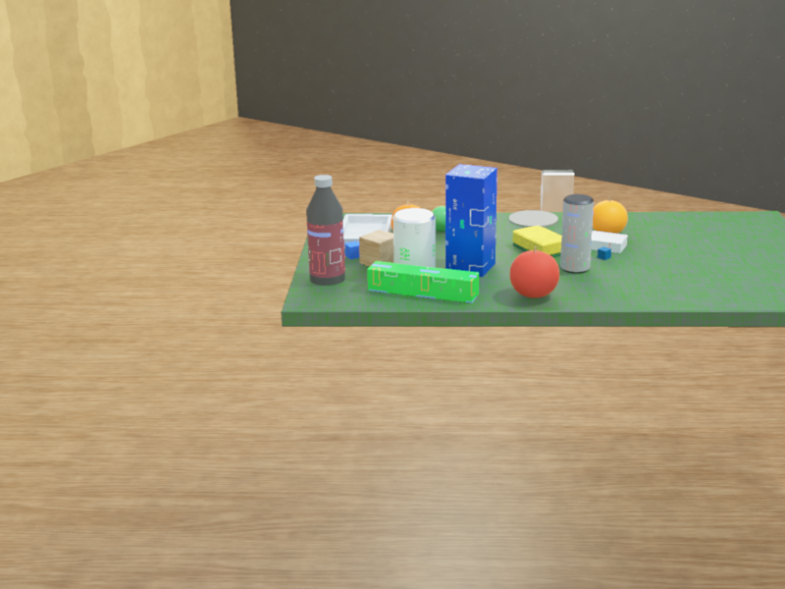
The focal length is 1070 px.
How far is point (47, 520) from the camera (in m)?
2.38
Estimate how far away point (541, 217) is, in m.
2.19
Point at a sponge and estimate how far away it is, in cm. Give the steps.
Location: (538, 240)
Edge pixels: (513, 235), (561, 244)
Size in pixels = √((561 - 513)² + (244 - 235)²) = 49 px
Physical size ≈ 9.6 cm
Depth = focal length · physical size / size in pixels = 1070 · 9.6 / 49 = 209.6 cm
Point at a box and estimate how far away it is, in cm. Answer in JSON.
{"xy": [608, 241], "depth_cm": 200.6}
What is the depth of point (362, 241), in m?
1.96
